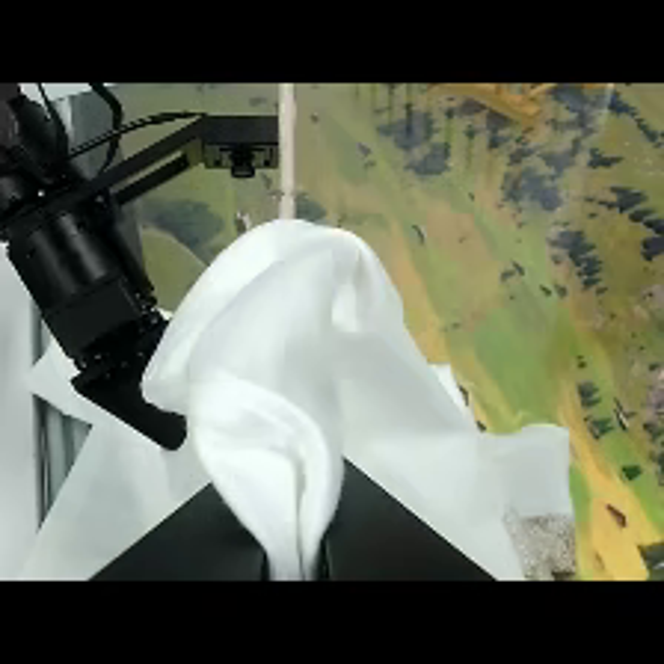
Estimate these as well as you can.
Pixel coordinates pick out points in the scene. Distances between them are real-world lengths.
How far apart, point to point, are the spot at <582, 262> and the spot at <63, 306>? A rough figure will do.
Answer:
0.44m
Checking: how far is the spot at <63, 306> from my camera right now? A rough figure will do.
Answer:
0.39m
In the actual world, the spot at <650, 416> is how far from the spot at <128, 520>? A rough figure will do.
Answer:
0.38m
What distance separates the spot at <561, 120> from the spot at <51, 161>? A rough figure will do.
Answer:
0.58m
